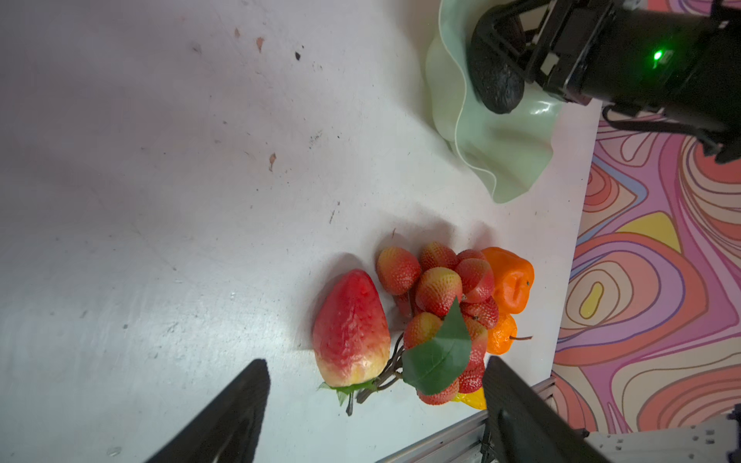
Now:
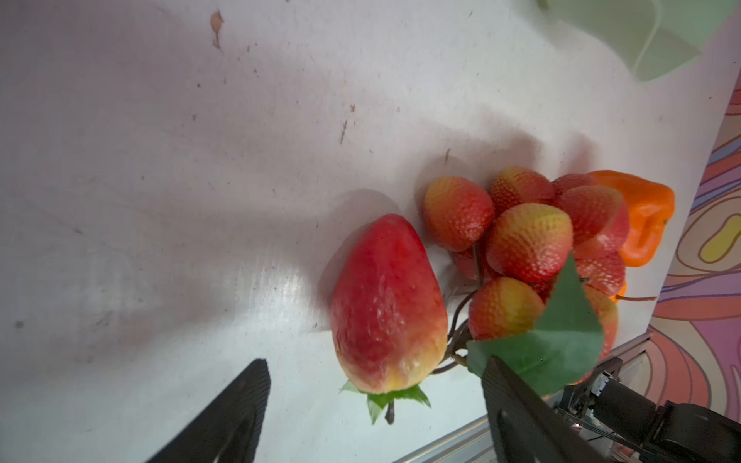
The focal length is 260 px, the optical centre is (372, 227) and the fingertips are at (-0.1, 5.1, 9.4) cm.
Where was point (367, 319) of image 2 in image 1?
[341, 333]
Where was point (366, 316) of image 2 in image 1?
[341, 331]
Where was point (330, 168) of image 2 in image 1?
[322, 238]
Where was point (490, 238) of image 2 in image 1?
[417, 287]
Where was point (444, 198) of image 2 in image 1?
[389, 261]
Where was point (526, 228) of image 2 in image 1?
[436, 281]
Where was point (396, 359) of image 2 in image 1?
[358, 358]
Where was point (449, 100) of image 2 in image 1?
[395, 199]
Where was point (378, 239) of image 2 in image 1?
[349, 283]
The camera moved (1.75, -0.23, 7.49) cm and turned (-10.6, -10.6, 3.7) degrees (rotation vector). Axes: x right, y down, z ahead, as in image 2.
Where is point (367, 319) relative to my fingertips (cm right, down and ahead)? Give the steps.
In image 1: (341, 333)
Lens distortion: small, but non-square pixels can throw off triangulation
Depth by eye ≈ 10.4 cm
Right of the camera ≈ -0.2 cm
Down from the camera ≈ 3.5 cm
Offset = (right, down, depth) - fingertips = (-0.2, 3.5, 10.4) - (-0.1, 5.1, 9.4) = (-0.1, -1.6, 1.0) cm
Between the fingers? no
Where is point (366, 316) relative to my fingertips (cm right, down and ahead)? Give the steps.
In image 1: (341, 331)
Lens distortion: small, but non-square pixels can throw off triangulation
Depth by eye ≈ 10.5 cm
Right of the camera ≈ -0.2 cm
Down from the camera ≈ 3.4 cm
Offset = (right, down, depth) - fingertips = (-0.2, 3.4, 10.5) - (-0.1, 5.1, 9.4) = (-0.1, -1.7, 1.1) cm
Between the fingers? no
